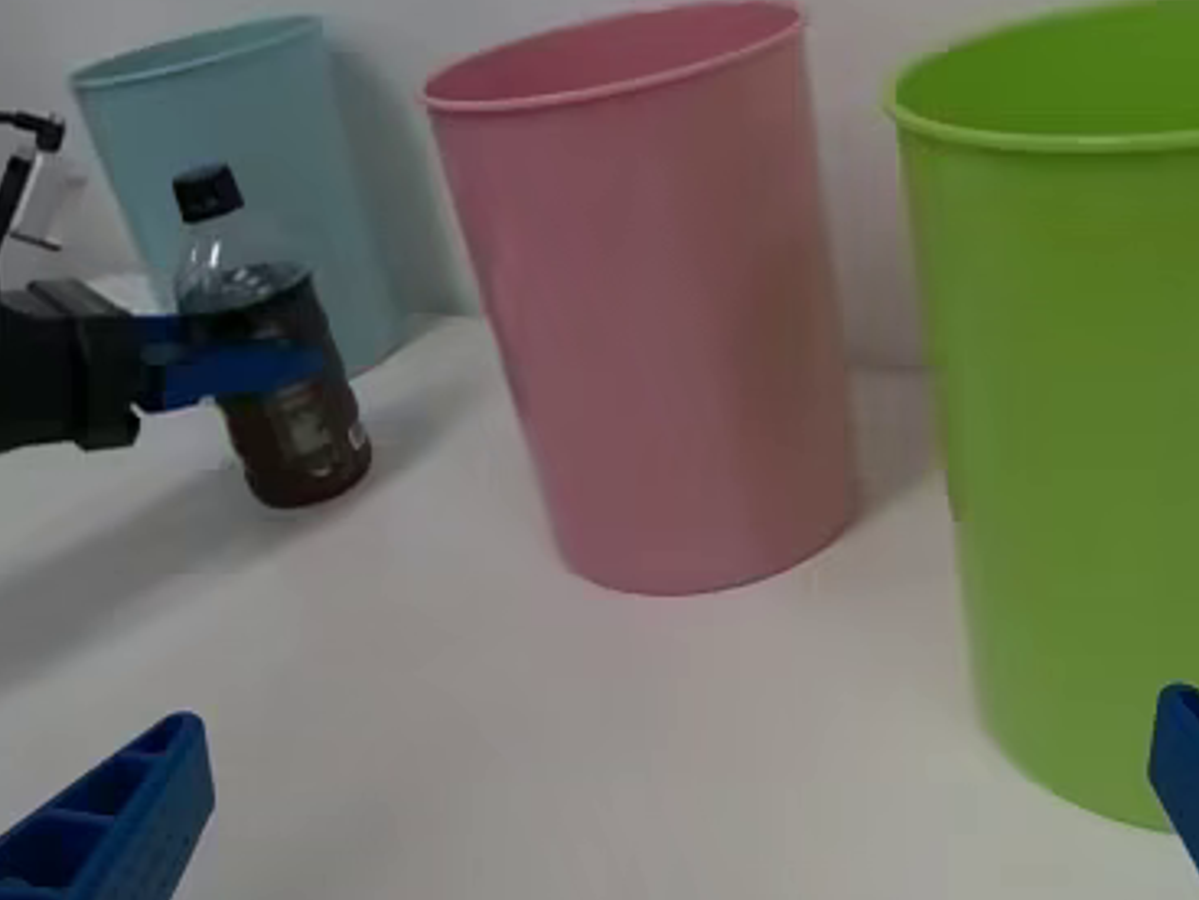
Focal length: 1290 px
<question>Not the length, the width: how wide is the pink bin at (646, 246)? I need it in cm. Tell me briefly.</question>
<answer>My estimate is 13.2 centimetres.</answer>
<question>Please, the length of the pink bin at (646, 246)? I need it in cm. Tell me briefly.</question>
<answer>Looks like 24.9 centimetres.</answer>
<question>Work out which of the bottle and the light blue bin at (265, 99) is closer to the camera. Tell me briefly.</question>
<answer>Looks like the bottle.</answer>
<question>Compute the norm of the vector from the bottle at (232, 275) to the light blue bin at (265, 99). I need it in cm. Tell me briefly.</question>
<answer>Around 16.8 centimetres, point to point.</answer>
